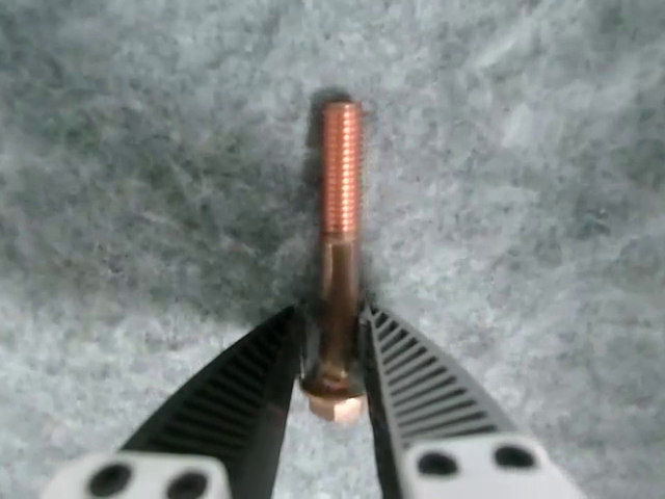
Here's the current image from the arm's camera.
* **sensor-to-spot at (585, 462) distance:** 129 mm
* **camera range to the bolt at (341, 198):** 99 mm
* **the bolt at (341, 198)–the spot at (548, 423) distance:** 82 mm
